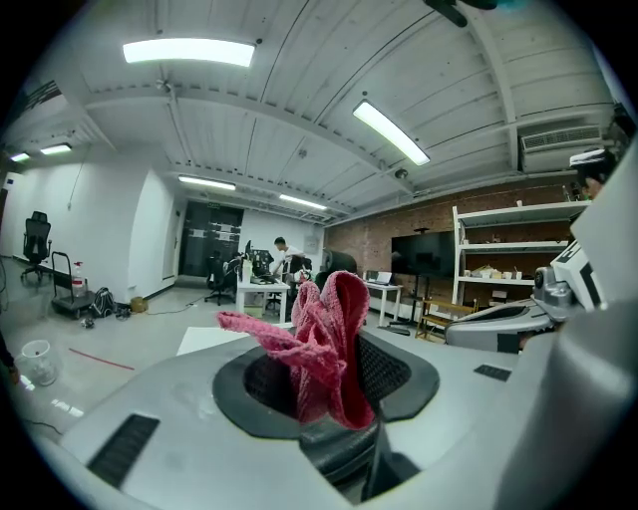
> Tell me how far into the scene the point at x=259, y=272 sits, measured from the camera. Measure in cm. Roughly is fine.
174 cm
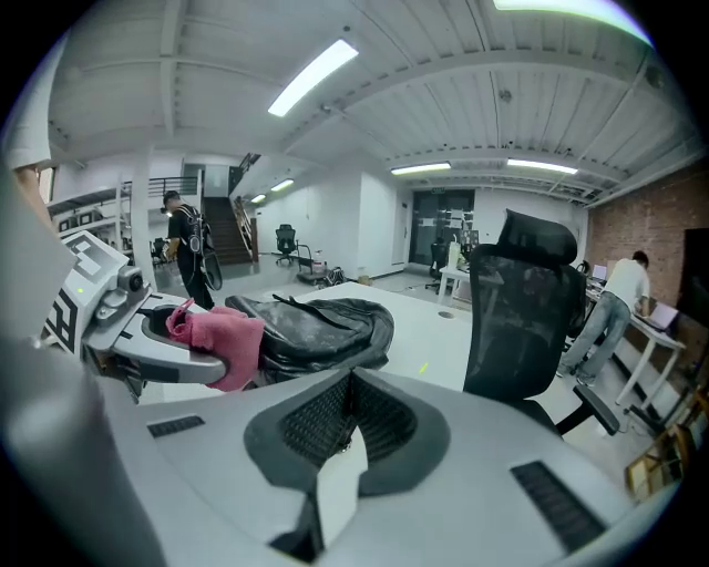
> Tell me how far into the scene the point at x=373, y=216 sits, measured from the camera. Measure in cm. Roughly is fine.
355 cm
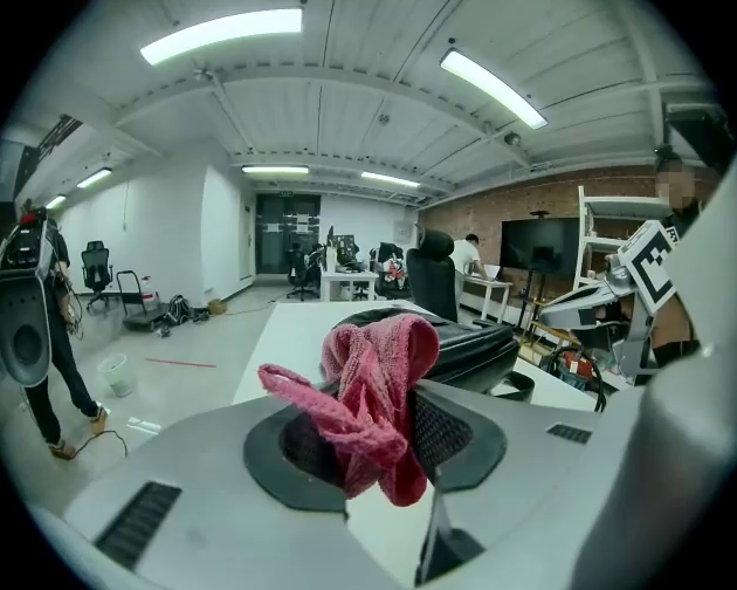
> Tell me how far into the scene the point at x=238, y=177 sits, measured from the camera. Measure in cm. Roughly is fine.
281 cm
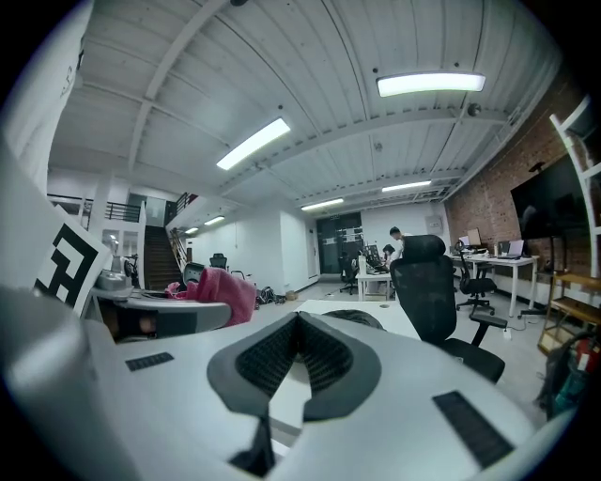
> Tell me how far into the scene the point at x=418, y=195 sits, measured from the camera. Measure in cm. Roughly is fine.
369 cm
